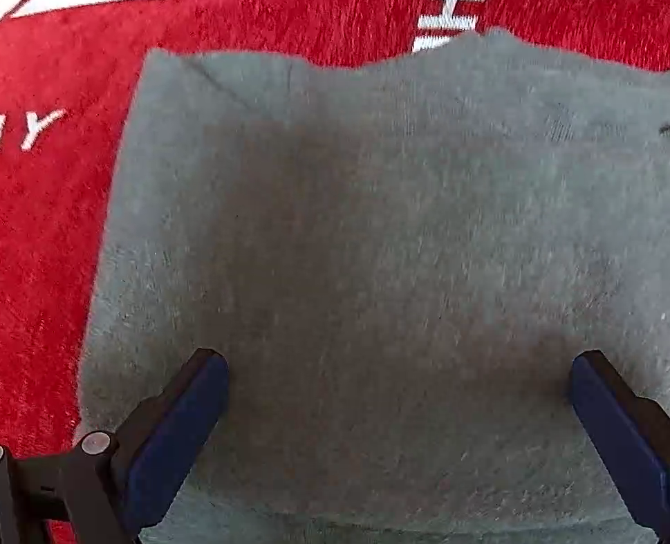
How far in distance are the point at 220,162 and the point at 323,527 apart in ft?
0.400

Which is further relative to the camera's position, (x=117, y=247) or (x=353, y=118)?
(x=353, y=118)

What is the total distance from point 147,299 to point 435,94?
0.433 ft

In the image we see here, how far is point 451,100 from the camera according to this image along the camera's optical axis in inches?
6.19

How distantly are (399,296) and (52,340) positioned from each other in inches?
5.28

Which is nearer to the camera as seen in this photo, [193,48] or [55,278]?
[55,278]

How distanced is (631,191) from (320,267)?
11.7 centimetres

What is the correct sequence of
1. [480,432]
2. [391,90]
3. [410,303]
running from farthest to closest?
[391,90] > [410,303] > [480,432]

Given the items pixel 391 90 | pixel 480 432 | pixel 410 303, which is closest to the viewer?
pixel 480 432

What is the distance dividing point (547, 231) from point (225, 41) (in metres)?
0.173

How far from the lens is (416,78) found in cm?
16.5

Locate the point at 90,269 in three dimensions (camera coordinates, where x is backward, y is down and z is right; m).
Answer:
(-0.152, 0.001, -0.100)

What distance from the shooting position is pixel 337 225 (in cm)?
13.8

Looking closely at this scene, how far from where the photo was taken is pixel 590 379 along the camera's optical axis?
8.8cm

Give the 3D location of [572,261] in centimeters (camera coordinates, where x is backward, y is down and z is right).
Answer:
(-12.3, -0.2, 7.7)

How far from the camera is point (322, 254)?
13.6 centimetres

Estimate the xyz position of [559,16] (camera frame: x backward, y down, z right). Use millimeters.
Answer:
(-166, -130, 111)

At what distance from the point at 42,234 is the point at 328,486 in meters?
0.151

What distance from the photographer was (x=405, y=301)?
127 millimetres

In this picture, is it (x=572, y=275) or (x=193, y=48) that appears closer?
(x=572, y=275)

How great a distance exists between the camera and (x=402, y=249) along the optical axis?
5.21 inches

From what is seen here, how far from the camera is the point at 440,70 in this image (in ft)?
0.548

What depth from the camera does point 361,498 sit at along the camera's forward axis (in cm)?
9.8
